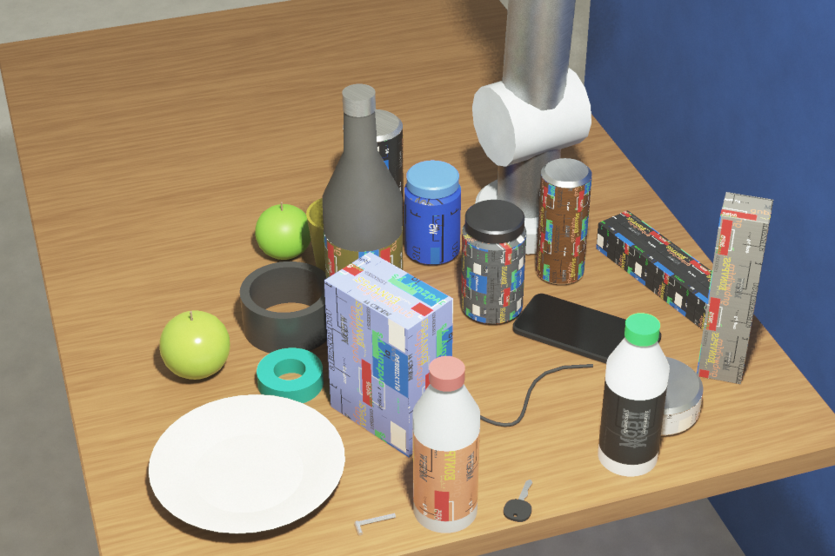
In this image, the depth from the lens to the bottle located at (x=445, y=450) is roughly 4.1 ft.
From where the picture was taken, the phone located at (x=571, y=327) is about 5.0 ft away.
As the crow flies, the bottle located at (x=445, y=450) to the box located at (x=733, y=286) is 1.1 ft.
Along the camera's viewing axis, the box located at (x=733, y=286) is 4.6 ft out.
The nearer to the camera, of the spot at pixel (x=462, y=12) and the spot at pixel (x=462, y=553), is the spot at pixel (x=462, y=553).
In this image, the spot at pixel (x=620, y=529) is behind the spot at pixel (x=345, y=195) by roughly 2.7 ft.
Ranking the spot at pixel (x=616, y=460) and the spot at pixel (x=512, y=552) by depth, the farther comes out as the spot at pixel (x=512, y=552).
